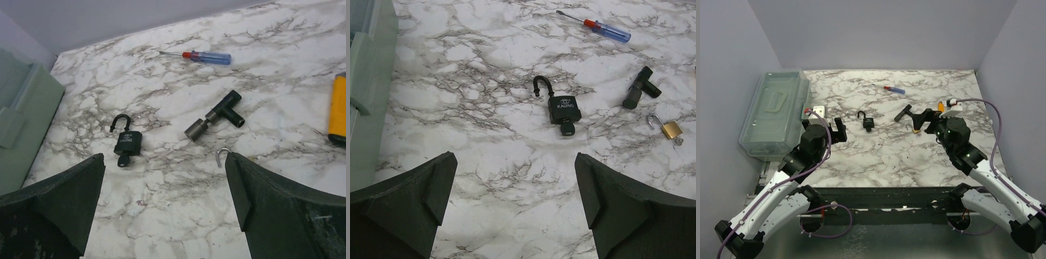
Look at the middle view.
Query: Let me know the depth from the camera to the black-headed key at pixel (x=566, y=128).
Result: 38.6 cm
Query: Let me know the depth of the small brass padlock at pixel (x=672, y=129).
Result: 44.3 cm
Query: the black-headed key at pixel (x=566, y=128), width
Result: 2.6 cm
